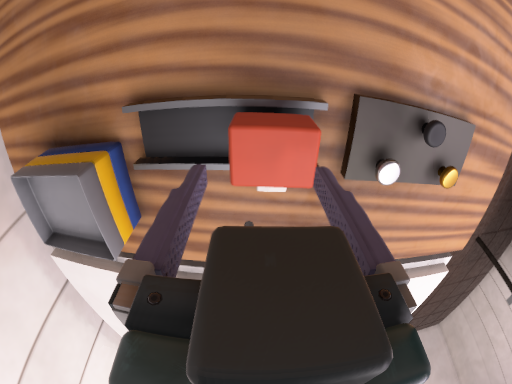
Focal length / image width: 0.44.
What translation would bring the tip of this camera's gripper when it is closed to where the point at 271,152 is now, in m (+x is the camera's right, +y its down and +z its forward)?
(0.010, -0.021, 0.025)

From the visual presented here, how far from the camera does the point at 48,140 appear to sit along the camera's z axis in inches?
10.78

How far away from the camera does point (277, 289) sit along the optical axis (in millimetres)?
36

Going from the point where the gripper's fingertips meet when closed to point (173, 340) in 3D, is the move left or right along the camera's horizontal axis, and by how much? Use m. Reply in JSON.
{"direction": "left", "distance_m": 0.024}

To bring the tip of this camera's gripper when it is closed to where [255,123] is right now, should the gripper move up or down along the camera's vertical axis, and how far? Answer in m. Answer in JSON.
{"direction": "up", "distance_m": 0.046}

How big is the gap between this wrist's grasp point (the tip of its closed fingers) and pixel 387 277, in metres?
0.121

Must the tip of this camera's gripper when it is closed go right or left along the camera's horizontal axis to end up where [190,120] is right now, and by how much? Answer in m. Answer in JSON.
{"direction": "left", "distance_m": 0.084}

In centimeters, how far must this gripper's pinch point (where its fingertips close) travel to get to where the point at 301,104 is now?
10.9

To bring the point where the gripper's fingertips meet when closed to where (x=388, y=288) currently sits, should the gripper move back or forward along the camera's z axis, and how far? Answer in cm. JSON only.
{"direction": "back", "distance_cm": 11.1}

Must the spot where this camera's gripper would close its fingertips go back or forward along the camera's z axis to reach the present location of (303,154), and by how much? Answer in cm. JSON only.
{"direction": "forward", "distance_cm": 2.5}

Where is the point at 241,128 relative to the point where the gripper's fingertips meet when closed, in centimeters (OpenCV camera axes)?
(-1.6, -4.0, 1.4)

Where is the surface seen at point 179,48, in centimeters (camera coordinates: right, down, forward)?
(-8.9, -16.7, 21.6)

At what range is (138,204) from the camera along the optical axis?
13.39 inches

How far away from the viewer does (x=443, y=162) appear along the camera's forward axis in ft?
0.850

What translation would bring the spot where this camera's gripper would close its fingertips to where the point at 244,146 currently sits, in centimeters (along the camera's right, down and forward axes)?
(-1.4, -2.6, 2.3)

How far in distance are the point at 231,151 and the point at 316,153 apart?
0.244ft

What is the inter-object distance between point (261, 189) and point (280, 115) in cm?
7.6

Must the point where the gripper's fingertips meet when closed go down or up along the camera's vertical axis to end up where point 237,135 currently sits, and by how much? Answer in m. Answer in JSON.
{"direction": "up", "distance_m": 0.035}

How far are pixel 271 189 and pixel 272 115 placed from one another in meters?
0.073

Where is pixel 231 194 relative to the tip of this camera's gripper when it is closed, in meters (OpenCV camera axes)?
(-0.039, 0.016, 0.156)
